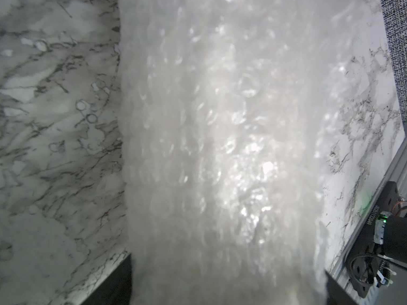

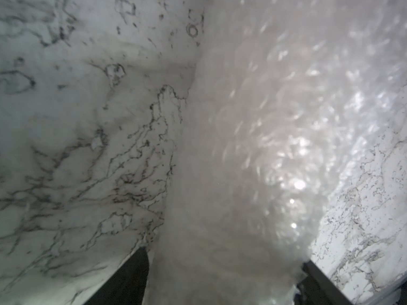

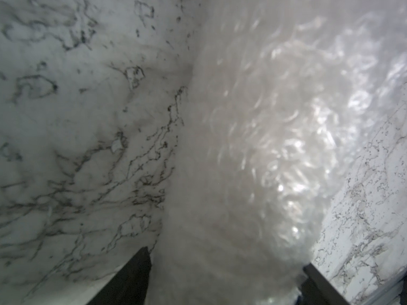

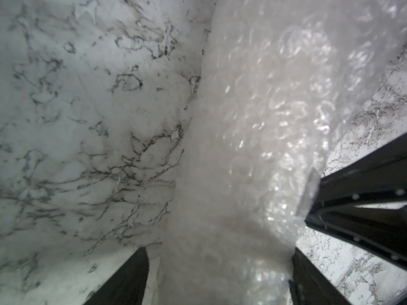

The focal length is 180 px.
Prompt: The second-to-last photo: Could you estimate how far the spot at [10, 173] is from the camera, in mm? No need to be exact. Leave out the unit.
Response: 78

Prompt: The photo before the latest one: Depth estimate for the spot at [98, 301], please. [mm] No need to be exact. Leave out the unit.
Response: 62

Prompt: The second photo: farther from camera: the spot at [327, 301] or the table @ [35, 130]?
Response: table @ [35, 130]

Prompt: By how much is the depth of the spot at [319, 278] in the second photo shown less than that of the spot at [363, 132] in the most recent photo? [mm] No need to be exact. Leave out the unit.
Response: 111

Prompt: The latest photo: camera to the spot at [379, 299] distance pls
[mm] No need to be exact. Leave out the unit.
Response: 252

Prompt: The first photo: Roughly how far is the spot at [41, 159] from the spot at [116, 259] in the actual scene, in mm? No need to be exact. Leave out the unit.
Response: 65

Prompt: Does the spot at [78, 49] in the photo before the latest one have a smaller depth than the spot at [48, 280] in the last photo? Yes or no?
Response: Yes.

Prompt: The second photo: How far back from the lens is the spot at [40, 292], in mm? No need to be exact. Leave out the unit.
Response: 95

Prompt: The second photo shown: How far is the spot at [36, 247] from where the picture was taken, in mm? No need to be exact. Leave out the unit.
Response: 91

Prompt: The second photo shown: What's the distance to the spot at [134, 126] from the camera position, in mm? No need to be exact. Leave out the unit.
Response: 95

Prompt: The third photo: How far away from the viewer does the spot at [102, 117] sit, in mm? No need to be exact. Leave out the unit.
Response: 86

